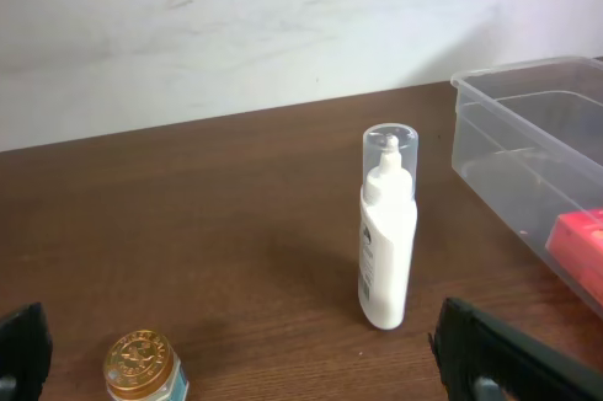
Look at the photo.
From the hand's current position, the bottle is to the right.
The fingertips would draw even with the jar after a forward move of 81 mm.
The horizontal offset in the image from the tool tip to the jar is 56 mm left.
The bottle lies ahead of the gripper tips, along the gripper axis, by 118 mm.
